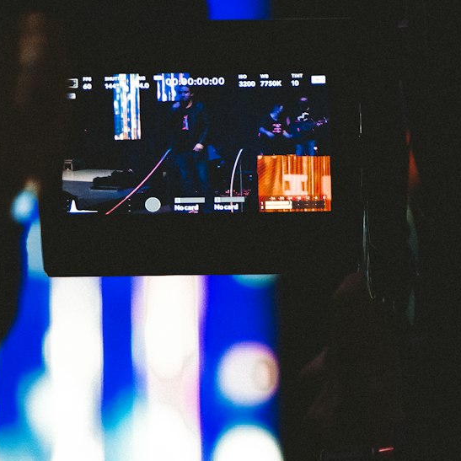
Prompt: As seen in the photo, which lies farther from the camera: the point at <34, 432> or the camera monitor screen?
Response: point at <34, 432>

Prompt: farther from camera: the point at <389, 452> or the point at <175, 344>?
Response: point at <175, 344>

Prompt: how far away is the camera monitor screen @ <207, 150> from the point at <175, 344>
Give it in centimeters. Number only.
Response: 11.1

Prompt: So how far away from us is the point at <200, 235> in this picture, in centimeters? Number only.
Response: 51.9

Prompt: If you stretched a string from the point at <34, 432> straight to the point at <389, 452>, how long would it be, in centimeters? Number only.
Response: 17.7

